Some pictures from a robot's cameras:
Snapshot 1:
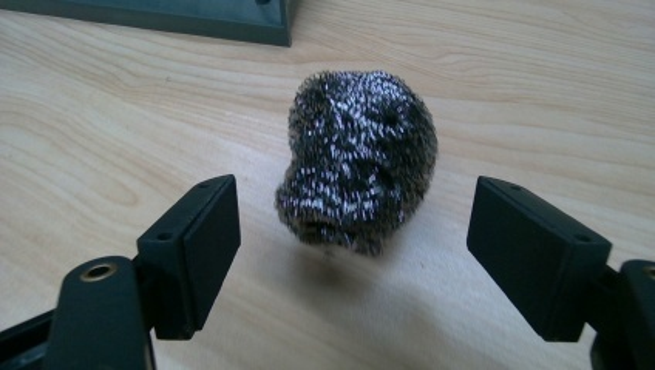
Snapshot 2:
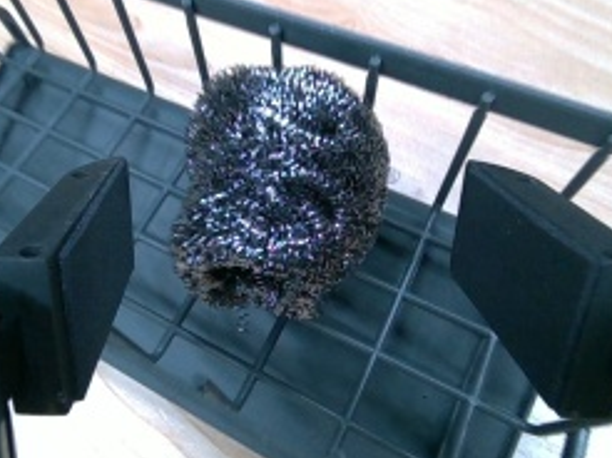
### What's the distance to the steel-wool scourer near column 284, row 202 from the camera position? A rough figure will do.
0.12 m

